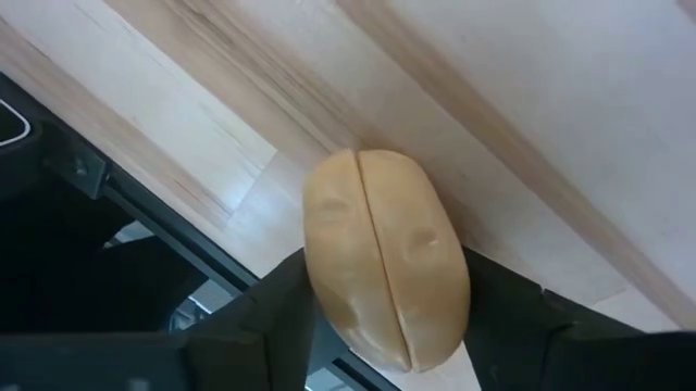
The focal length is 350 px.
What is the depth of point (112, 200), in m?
0.144
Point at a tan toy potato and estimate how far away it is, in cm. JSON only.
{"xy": [385, 256], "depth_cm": 7.4}
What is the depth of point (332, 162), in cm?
8.8
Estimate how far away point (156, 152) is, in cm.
12.6
